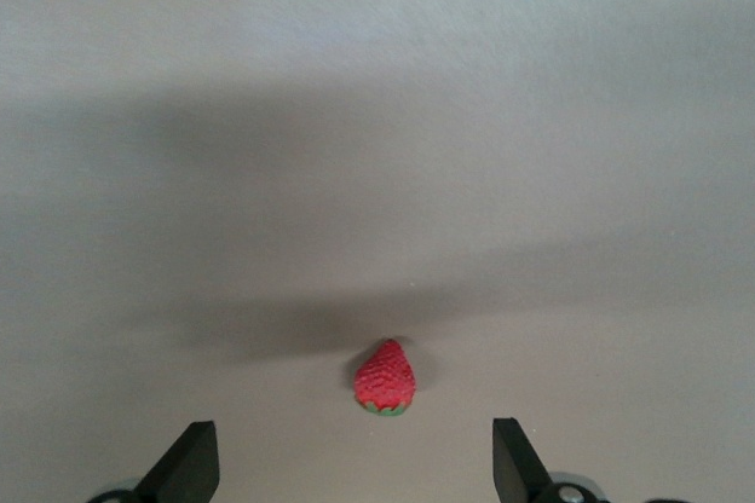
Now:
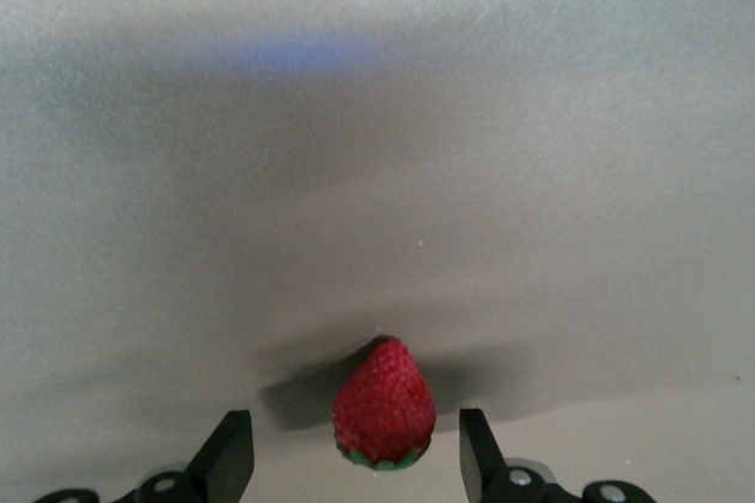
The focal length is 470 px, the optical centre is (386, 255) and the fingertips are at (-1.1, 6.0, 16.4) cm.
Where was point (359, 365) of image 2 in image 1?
[372, 356]
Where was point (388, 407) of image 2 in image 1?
[389, 382]
